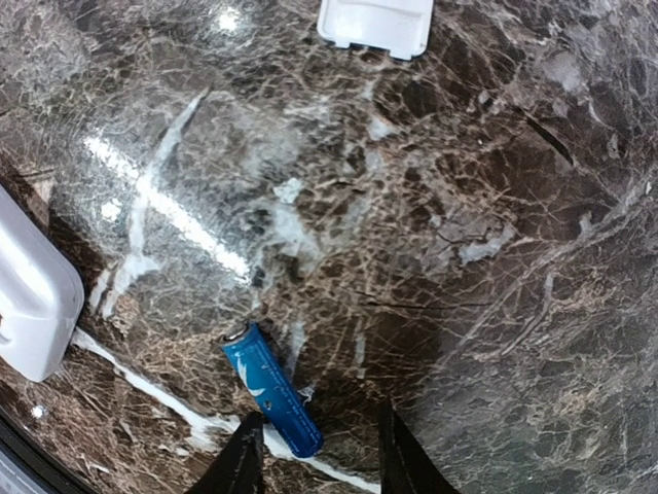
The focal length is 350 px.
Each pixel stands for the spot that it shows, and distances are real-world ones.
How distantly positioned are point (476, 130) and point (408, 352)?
5.8 centimetres

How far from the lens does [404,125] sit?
0.073 meters

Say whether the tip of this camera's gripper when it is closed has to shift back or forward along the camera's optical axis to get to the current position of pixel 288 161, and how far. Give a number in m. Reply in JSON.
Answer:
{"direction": "back", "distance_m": 0.017}

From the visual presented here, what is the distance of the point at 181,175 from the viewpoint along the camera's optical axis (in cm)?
7.9

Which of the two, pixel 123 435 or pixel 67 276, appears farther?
pixel 123 435

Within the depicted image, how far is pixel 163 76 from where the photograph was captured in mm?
73

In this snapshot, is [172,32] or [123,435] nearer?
[172,32]

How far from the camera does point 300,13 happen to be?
0.068 m

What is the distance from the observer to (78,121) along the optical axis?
0.253ft

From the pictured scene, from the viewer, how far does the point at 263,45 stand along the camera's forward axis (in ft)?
0.230

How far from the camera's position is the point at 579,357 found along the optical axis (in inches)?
3.35

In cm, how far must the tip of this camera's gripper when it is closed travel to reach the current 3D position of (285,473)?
3.0

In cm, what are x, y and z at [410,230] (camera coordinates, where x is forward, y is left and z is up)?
(7.9, -2.1, 0.4)

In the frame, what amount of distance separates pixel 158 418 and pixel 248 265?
0.221 ft

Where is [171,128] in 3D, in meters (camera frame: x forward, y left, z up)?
(0.076, 0.036, 0.029)

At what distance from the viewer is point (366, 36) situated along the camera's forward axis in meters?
0.067

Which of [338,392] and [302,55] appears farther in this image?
[338,392]

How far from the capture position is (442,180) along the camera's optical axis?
0.075 meters

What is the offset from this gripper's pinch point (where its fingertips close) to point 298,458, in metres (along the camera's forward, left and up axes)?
(0.007, 0.007, -0.017)

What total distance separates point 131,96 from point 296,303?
0.068 metres

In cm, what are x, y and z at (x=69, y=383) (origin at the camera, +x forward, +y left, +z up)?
(10.2, 9.4, -5.1)

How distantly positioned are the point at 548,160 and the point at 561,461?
115mm

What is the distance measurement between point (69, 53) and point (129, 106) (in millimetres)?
30

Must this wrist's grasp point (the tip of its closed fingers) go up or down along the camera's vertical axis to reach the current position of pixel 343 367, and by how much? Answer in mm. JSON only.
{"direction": "up", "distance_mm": 20}
